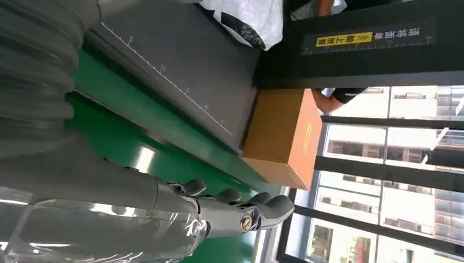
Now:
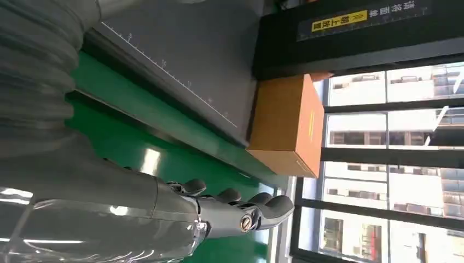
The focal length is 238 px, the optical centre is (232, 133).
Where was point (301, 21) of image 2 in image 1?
[307, 35]
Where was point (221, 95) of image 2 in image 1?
[219, 102]
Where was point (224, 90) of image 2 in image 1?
[223, 97]
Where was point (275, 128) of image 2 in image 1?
[270, 138]
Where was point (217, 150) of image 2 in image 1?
[210, 156]
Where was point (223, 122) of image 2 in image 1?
[218, 129]
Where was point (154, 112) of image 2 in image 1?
[150, 114]
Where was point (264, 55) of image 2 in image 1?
[266, 64]
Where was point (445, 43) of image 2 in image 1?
[444, 74]
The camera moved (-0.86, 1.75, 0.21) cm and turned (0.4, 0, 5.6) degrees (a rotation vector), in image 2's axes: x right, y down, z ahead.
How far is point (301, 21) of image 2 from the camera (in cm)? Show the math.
In image 1: (307, 35)
Lens distortion: small
Corrected for the turn = (307, 35) rotated by (-0.4, 0, -5.6) degrees = (297, 30)
Parallax in y = 30 - 21 = 9 px, too small to triangulate
Depth ≈ 47.6 cm
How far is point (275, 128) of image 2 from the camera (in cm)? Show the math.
In image 1: (270, 138)
Lens distortion: small
Corrected for the turn = (270, 138) rotated by (-0.4, 0, -5.6) degrees = (270, 136)
Parallax in y = 136 - 128 = 8 px, too small to triangulate
Depth ≈ 49.1 cm
